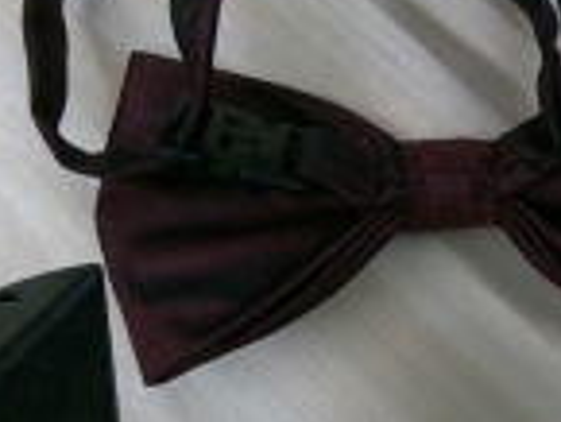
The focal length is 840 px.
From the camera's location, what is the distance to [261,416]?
0.545ft

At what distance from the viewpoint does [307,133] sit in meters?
0.14

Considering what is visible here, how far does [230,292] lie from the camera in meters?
0.15

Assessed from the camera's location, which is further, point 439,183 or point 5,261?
point 5,261

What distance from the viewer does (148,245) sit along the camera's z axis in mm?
158

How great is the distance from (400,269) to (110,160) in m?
0.06

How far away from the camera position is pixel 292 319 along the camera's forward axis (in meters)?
0.15

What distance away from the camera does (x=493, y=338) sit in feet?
0.52

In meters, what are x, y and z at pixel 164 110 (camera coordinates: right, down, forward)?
(-0.020, -0.018, 0.156)

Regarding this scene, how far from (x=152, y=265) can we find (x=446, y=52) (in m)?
0.07

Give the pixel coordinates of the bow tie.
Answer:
(462, 199)

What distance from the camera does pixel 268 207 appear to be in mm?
150

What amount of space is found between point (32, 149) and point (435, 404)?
0.09 m

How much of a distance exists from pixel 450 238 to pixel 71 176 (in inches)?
2.94

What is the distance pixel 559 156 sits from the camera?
0.461ft

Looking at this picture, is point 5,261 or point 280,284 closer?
point 280,284

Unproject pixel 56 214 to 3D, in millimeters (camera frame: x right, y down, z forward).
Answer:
(-43, 1, 173)
